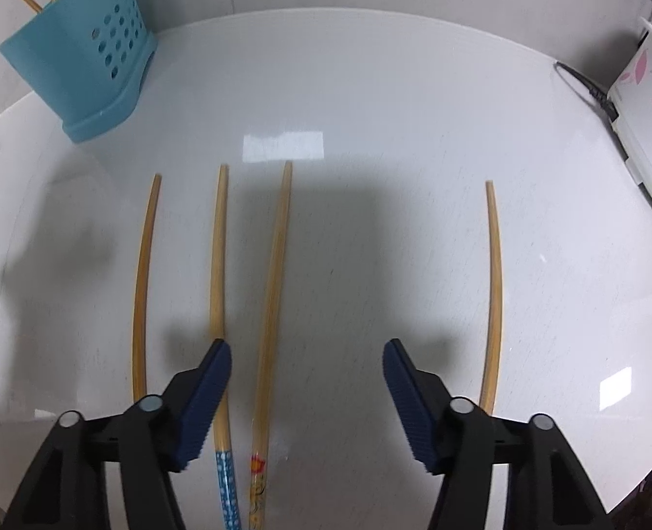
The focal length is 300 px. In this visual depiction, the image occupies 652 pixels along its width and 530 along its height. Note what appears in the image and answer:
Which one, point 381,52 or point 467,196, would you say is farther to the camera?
point 381,52

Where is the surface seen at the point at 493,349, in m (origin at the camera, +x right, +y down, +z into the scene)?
(0.095, 0.047, 0.146)

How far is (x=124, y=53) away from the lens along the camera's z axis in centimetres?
16.4

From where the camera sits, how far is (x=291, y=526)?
11.3 cm

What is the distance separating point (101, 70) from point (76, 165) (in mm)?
83

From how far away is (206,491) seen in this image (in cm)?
11.6

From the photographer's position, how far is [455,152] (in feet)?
0.611

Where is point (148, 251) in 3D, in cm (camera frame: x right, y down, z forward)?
(-10.5, -0.8, 15.5)

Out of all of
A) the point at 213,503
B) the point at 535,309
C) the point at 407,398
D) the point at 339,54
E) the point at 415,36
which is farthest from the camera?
the point at 415,36

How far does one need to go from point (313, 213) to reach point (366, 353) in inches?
3.17

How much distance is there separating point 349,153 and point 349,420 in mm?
154

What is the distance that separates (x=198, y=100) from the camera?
0.637 feet

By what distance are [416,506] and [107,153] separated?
31.8 centimetres

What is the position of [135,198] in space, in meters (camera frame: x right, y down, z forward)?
(-0.125, -0.045, 0.166)

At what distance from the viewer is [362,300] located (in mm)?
152

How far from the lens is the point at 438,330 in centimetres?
14.9

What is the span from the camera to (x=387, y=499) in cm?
12.0

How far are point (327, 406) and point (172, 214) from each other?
140 millimetres

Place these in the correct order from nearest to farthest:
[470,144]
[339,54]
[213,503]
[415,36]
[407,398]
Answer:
1. [407,398]
2. [213,503]
3. [470,144]
4. [339,54]
5. [415,36]

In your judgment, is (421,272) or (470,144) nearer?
(421,272)

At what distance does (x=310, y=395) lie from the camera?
0.449ft

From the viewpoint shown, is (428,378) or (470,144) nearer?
(428,378)

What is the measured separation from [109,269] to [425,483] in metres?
0.222
